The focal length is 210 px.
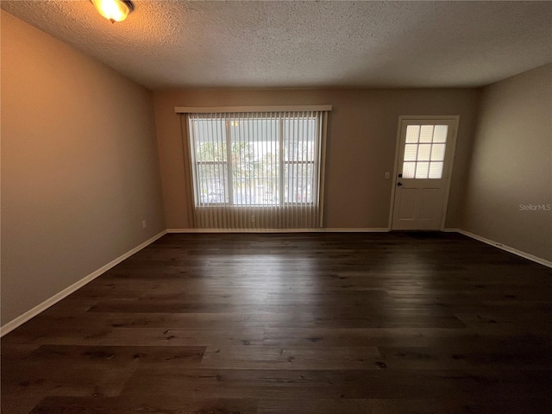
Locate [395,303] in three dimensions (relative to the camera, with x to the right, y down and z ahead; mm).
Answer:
(1147, 923, 1971)

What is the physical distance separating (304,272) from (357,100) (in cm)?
306

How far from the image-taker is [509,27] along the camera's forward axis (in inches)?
73.9

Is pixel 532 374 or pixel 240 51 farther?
pixel 240 51

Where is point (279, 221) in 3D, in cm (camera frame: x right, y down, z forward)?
(8, 28, 401)

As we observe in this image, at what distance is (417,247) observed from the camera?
128 inches

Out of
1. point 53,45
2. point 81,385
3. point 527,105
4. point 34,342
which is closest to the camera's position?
point 81,385

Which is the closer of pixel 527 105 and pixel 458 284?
pixel 458 284

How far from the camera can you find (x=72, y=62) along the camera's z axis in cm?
216

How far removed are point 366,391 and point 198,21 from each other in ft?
9.82

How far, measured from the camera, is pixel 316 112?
3592 millimetres

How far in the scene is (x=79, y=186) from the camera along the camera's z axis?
227 centimetres

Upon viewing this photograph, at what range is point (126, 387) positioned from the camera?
4.01ft

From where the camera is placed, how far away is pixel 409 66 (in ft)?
8.75

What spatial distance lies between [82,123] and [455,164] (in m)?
5.66

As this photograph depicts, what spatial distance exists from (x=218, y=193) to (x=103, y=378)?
2961 mm

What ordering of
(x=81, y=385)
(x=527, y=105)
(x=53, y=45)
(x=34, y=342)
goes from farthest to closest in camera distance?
1. (x=527, y=105)
2. (x=53, y=45)
3. (x=34, y=342)
4. (x=81, y=385)

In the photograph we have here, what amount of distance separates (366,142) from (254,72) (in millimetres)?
2254

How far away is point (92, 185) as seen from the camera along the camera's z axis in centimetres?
243

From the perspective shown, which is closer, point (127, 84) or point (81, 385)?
point (81, 385)

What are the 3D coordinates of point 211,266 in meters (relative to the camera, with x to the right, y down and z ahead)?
(-0.84, 0.79, 2.69)

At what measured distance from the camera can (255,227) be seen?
13.3 feet

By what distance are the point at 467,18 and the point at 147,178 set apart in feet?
14.2
